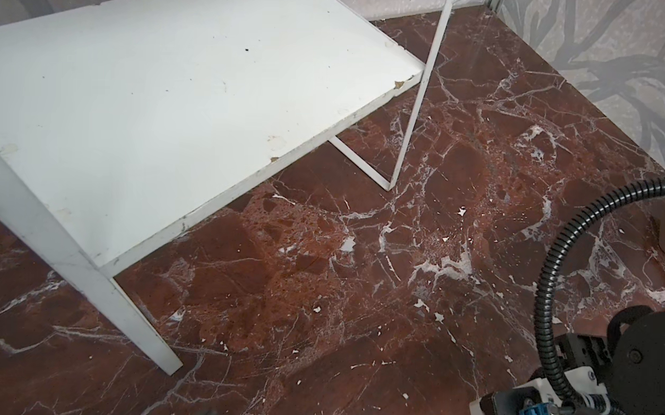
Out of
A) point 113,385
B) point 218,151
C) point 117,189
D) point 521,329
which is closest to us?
point 117,189

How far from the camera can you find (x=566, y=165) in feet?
1.68

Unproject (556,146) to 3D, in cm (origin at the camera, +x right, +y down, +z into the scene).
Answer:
(36.5, -9.4, 53.2)

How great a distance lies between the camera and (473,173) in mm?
484

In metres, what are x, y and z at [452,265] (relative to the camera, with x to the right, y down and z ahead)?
(0.142, 0.064, 0.398)

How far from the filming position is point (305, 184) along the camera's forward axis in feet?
1.47

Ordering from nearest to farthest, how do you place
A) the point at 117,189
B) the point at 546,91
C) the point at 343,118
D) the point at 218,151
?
1. the point at 117,189
2. the point at 218,151
3. the point at 343,118
4. the point at 546,91

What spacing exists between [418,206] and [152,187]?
0.989 feet

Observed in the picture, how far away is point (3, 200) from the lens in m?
0.14

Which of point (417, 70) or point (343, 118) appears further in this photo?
point (417, 70)

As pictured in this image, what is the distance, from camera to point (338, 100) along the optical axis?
285 mm

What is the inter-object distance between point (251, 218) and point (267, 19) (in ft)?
0.61

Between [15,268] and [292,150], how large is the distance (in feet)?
0.95

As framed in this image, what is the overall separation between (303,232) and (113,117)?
0.20 m

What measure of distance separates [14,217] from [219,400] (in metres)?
0.22

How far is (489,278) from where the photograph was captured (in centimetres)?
39.2

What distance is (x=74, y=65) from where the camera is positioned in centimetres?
27.6

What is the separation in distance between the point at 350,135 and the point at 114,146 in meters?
0.31

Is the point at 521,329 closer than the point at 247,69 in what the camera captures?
No

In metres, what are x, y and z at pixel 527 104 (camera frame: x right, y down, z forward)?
(0.344, -0.171, 0.586)

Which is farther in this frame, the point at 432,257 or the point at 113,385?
the point at 432,257

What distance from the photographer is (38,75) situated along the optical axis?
268 millimetres

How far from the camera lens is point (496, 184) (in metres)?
0.48
